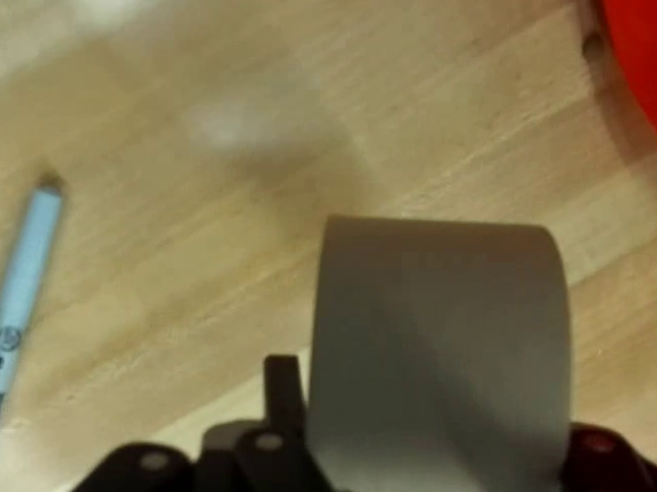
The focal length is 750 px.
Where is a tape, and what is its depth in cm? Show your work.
Position in the image: (438, 425)
Endpoints: (310, 376), (570, 392)
Size in the image = sqrt((570 - 310)^2 + (392 - 376)^2) = 260 px
Physical size ≈ 4.4 cm
Distance from the camera = focal length * physical size / size in the image = 750 * 4.4 / 260 = 12.7 cm
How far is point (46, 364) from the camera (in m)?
0.219
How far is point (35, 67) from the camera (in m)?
0.195
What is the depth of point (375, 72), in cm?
21.0
